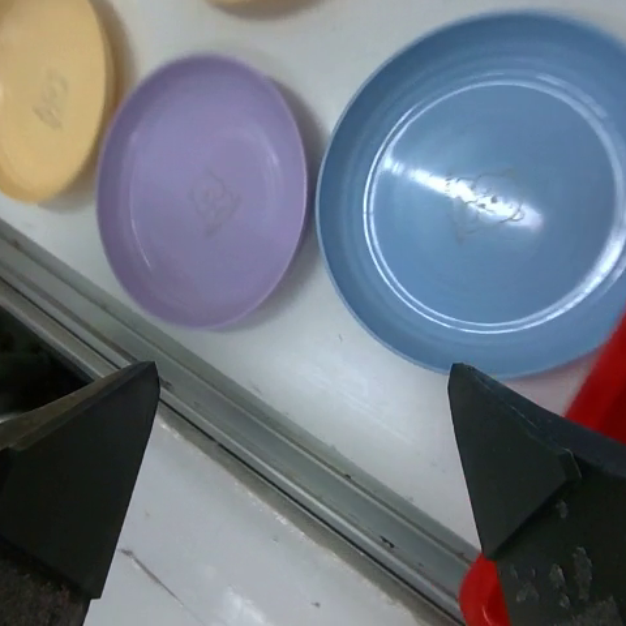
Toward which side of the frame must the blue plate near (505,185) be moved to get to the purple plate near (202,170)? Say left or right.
left
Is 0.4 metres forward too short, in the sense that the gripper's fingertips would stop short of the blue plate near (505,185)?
No.
